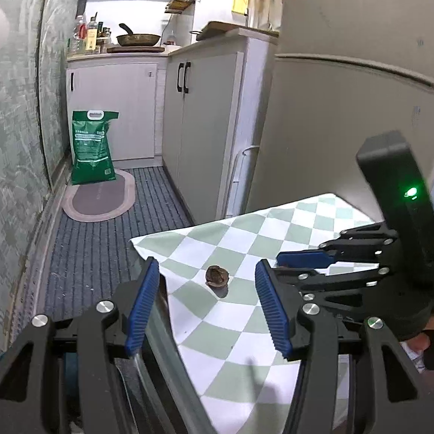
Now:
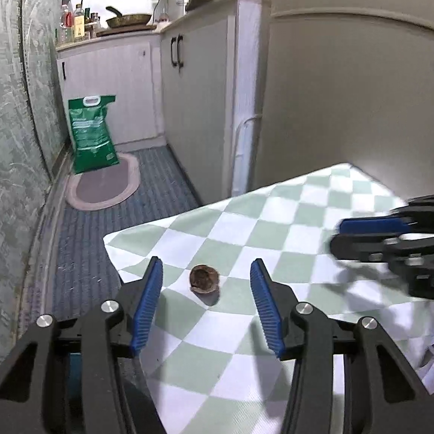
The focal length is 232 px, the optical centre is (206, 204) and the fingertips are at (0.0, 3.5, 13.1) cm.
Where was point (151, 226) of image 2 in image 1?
[171, 233]
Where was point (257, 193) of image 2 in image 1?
[256, 214]
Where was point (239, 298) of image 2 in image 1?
[243, 294]
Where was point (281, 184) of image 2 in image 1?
[276, 208]
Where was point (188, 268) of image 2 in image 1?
[204, 268]
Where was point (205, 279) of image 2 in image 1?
[218, 277]
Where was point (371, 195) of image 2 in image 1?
[352, 220]
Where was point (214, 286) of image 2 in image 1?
[225, 282]
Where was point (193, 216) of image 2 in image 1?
[206, 228]
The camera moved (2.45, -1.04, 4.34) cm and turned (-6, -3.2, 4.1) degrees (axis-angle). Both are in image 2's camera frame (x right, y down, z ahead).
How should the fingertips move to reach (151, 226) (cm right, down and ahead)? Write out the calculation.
Same point in image 1: (171, 233)
Lens distortion: small
Corrected for the turn = (171, 233) rotated by (6, 3.2, -4.1) degrees = (186, 210)
Parallax in x = 186 - 151 = 35 px
Pixels from centre = 186 - 206 = -20 px
Depth = (focal length * move right - pixels from centre * move ahead) / parallax = (232 * 2.45 - (-20) * 4.34) / 35 = (568.4 - (-86.8)) / 35 = 655.2 / 35 = 18.7 cm
Right of the camera = (x - centre x) * depth / focal length = (151 - 206) * 18.7 / 232 = -4.4 cm
Down from the camera = (y - centre y) * depth / focal length = (226 - 204) * 18.7 / 232 = 1.8 cm
From the fingertips = (right, down, depth) - fingertips = (-4.4, 1.8, 18.7) - (0.0, 3.5, 13.1) = (-4.4, -1.7, 5.6) cm
Between the fingers? no
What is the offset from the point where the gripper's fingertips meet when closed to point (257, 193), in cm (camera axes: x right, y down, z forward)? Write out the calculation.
Same point in image 1: (256, 214)
Lens distortion: small
Corrected for the turn = (256, 214) rotated by (6, 3.2, -4.1) degrees = (270, 186)
Parallax in x = 270 - 257 = 13 px
Pixels from centre = 270 - 206 = 64 px
Depth = (focal length * move right - pixels from centre * move ahead) / parallax = (232 * 2.45 - 64 * 4.34) / 13 = (568.4 - 277.76) / 13 = 290.64 / 13 = 22.4 cm
Right of the camera ≈ 5.1 cm
Down from the camera ≈ -1.1 cm
From the fingertips = (right, down, depth) - fingertips = (5.1, -1.1, 22.4) - (0.0, 3.5, 13.1) = (5.1, -4.6, 9.3) cm
Between the fingers? no
